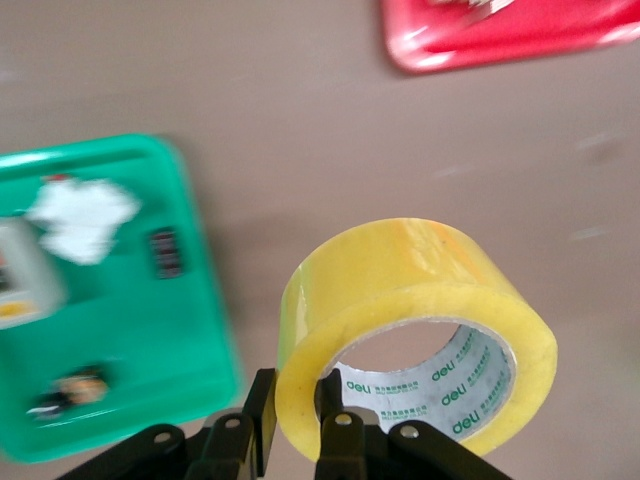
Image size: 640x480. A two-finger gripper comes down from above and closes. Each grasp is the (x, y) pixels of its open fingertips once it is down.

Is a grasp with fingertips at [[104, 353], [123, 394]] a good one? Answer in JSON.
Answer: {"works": false, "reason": "slips"}

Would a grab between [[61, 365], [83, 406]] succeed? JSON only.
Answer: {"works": true}

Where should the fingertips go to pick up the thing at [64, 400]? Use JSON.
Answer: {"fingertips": [[63, 365], [84, 405]]}

